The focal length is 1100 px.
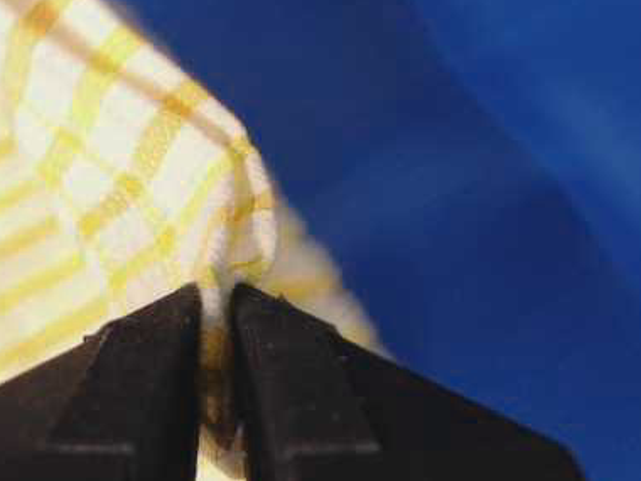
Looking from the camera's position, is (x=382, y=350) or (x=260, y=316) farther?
(x=382, y=350)

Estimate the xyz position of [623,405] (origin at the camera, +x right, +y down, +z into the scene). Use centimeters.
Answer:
(6.4, 3.5, 23.8)

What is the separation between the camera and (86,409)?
0.096 m

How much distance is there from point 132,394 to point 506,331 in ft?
0.512

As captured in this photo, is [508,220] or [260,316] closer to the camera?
[260,316]

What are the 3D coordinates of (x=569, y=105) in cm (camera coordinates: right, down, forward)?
(5.8, -3.2, 26.4)

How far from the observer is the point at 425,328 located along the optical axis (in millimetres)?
247

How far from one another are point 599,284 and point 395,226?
1.84 inches

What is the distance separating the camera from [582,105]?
26.4 cm

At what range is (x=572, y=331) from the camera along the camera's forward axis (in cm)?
24.4

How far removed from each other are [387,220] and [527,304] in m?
0.037

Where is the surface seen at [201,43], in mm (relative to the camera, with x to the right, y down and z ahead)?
(-30, -50, 279)

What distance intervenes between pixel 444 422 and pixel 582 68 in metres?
0.189

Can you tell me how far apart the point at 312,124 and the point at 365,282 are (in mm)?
43

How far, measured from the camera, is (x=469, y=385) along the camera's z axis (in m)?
0.242

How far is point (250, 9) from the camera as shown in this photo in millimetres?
281

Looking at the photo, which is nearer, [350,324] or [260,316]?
[260,316]

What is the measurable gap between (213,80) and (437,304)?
80mm

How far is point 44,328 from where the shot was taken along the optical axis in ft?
0.819

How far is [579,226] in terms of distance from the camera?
253mm

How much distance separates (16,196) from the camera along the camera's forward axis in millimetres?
263
